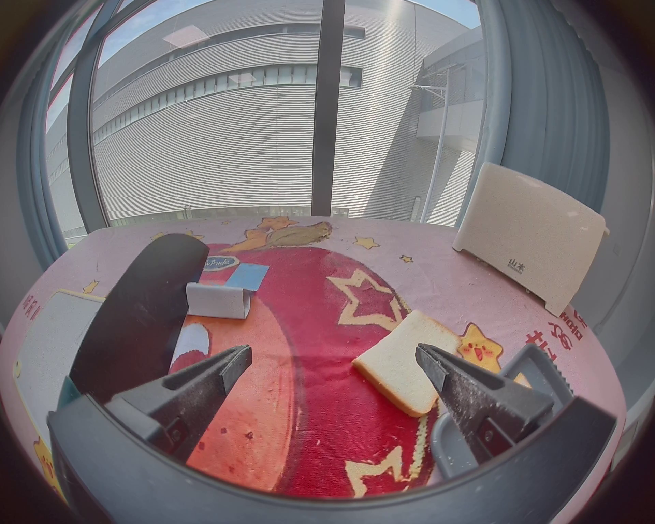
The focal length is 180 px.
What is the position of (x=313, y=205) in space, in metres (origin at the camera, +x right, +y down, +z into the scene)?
(-0.050, -0.208, 0.637)

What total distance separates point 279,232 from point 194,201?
63.3 cm

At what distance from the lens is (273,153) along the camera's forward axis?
56.0 centimetres

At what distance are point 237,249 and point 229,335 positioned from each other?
0.484 feet

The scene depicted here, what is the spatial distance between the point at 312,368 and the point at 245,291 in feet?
0.270

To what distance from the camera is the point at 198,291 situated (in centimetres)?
13.0

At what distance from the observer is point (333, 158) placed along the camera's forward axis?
54.3 centimetres

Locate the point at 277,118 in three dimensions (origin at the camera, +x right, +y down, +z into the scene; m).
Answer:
(-0.167, -0.488, 0.491)

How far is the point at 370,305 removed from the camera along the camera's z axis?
16.7cm

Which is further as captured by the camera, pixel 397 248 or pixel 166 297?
pixel 397 248

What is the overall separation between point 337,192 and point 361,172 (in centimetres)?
11.8

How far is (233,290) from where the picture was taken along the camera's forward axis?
13.2cm

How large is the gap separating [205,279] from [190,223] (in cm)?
22.7

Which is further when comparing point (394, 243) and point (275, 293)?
point (394, 243)

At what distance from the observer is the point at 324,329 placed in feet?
0.465

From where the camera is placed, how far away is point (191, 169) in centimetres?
56.3

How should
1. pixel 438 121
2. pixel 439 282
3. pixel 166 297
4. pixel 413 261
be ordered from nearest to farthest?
pixel 166 297, pixel 439 282, pixel 413 261, pixel 438 121

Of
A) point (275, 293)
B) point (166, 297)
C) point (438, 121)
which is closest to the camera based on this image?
point (166, 297)

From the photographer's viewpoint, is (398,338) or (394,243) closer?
(398,338)

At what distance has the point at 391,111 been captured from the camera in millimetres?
481

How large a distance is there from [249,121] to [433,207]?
31.16 inches

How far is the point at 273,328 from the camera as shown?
5.46 inches

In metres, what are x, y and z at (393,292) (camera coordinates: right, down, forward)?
(0.072, 0.033, 0.184)
